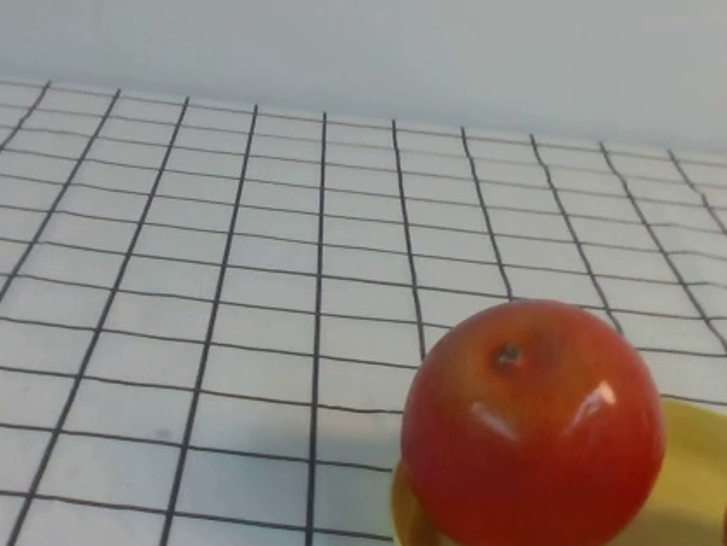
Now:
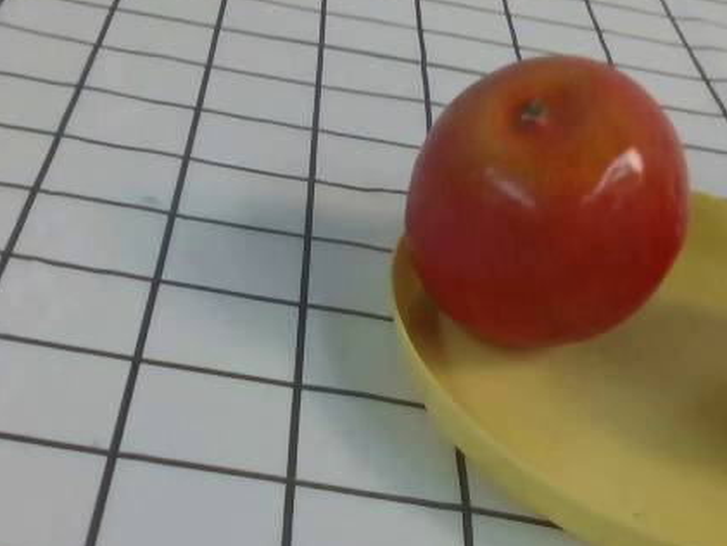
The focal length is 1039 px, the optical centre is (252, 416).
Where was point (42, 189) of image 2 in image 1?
[63, 430]
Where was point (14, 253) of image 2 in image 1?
[37, 494]
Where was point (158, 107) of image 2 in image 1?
[170, 344]
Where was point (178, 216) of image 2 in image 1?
[190, 448]
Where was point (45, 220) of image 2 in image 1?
[66, 460]
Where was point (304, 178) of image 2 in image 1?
[307, 404]
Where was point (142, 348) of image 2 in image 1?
out of view
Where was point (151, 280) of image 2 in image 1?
[165, 513]
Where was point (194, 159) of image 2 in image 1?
[204, 392]
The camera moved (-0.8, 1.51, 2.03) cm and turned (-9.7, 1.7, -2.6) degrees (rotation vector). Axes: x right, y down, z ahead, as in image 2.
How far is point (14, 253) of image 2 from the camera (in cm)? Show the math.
Match in image 1: (37, 494)
Lens distortion: small
Without the rotation = (37, 494) rotated by (9.7, -1.7, 2.6) degrees = (5, 307)
Disparity in y = 307 - 253 = 54 px
Pixels from centre = 307 - 416 = -109 px
Depth = (focal length * move down - pixels from centre * move ahead) / disparity = (1039 * 1.51 - (-109) * 2.03) / 54 = (1568.89 - (-221.27)) / 54 = 1790.16 / 54 = 33.2 cm
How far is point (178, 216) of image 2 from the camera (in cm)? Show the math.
Match in image 1: (190, 448)
Lens distortion: small
Without the rotation = (190, 448) rotated by (9.7, -1.7, 2.6) degrees = (161, 267)
Disparity in y = 267 - 216 = 51 px
Pixels from centre = 267 - 416 = -149 px
Depth = (focal length * move down - pixels from centre * move ahead) / disparity = (1039 * 1.51 - (-149) * 2.03) / 51 = (1568.89 - (-302.47)) / 51 = 1871.36 / 51 = 36.7 cm
